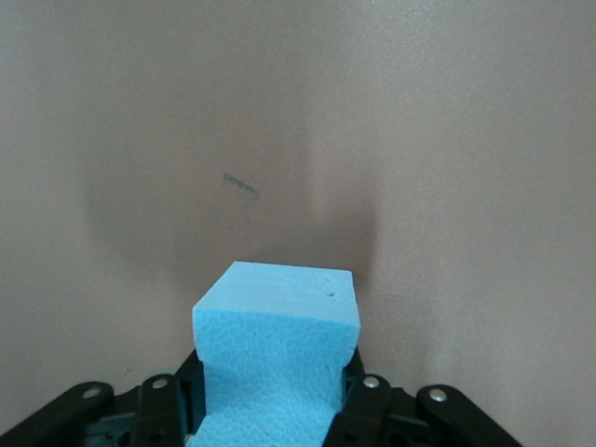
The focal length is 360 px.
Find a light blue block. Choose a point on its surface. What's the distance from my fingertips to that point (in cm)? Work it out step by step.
Where the fingertips would meet: pixel (278, 363), depth ≈ 16.4 cm
Light blue block: pixel (276, 326), depth ≈ 12.3 cm
Forward = object depth − fingertip depth = 12.3 − 16.4 = -4.1 cm
Right of the fingertips ≈ 0.2 cm
Down from the fingertips ≈ -2.8 cm
Distance = √(forward² + right² + down²) = √((-4.1)² + 0.2² + (-2.8)²) = 5.0 cm
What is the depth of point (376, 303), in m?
0.180
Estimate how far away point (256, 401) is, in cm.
12.9
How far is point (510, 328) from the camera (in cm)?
17.8
